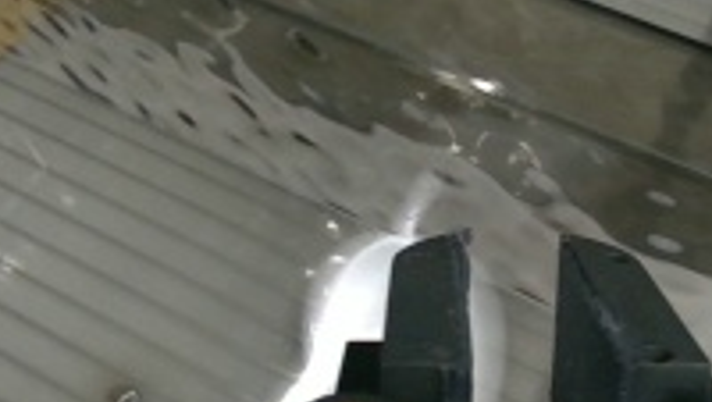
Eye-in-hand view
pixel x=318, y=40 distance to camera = 17cm
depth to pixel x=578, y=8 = 17cm
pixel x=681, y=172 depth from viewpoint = 13cm
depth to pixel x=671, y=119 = 17cm
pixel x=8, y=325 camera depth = 22cm
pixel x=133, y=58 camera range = 23cm
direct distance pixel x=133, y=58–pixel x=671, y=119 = 15cm
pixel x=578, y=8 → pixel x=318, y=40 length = 6cm
